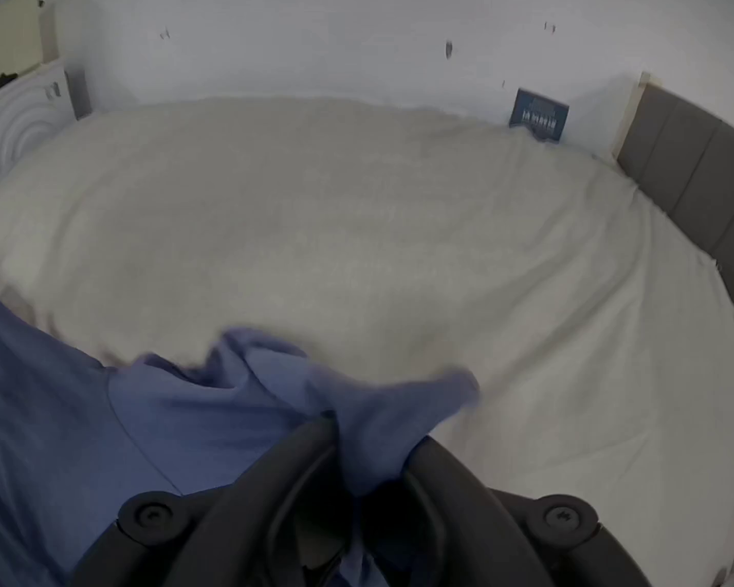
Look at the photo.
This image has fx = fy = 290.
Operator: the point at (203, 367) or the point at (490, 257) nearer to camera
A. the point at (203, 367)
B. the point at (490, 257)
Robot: A
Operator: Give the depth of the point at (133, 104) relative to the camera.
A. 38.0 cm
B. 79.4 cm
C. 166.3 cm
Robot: B
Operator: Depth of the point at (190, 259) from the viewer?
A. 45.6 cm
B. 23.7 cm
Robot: B
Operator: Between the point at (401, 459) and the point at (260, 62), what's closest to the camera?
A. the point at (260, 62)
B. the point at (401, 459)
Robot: B
